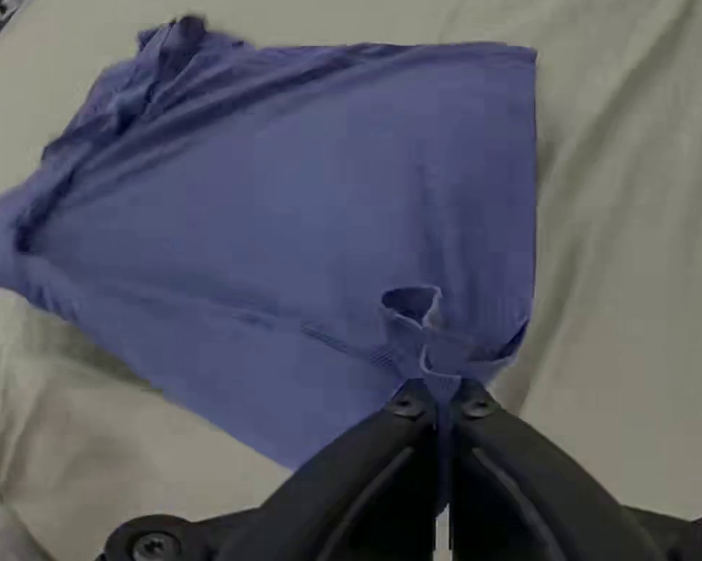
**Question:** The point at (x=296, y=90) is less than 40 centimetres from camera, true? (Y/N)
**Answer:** Y

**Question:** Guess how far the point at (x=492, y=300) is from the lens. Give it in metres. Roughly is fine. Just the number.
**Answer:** 0.21

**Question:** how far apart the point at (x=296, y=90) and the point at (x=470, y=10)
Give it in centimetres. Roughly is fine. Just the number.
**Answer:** 21

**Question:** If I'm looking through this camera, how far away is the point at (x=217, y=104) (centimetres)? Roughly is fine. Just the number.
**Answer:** 27

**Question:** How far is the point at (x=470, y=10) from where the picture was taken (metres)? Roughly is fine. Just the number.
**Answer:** 0.32

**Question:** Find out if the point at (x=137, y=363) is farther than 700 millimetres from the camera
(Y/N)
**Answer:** N

